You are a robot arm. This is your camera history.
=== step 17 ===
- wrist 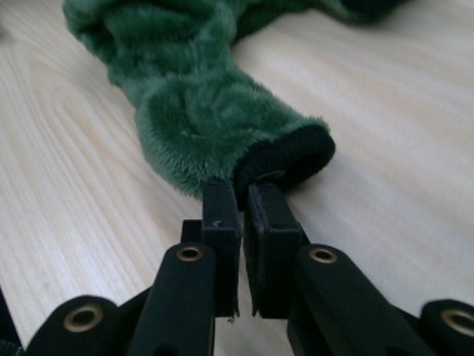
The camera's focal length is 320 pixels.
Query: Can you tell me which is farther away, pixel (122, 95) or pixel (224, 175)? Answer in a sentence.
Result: I'd go with pixel (122, 95).
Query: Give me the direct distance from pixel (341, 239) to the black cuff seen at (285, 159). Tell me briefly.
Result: Estimated: 4.6 centimeters.
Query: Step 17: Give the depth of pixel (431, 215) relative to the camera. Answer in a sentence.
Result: It's about 12.7 centimeters away.
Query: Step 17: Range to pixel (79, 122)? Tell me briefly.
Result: About 17.1 centimeters.
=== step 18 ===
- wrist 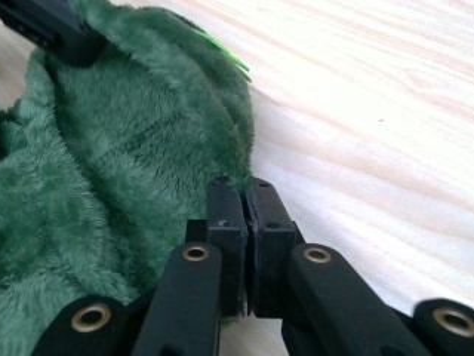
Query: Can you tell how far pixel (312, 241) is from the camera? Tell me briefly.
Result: 13.2 centimeters, roughly.
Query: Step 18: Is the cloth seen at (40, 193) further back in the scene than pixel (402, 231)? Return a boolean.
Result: False
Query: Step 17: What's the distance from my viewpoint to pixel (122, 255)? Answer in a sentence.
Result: It's roughly 12.9 centimeters from the lens.
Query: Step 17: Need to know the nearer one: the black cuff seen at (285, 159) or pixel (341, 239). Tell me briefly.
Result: The black cuff seen at (285, 159), I think.
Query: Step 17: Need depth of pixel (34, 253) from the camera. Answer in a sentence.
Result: The depth is 13.3 centimeters.
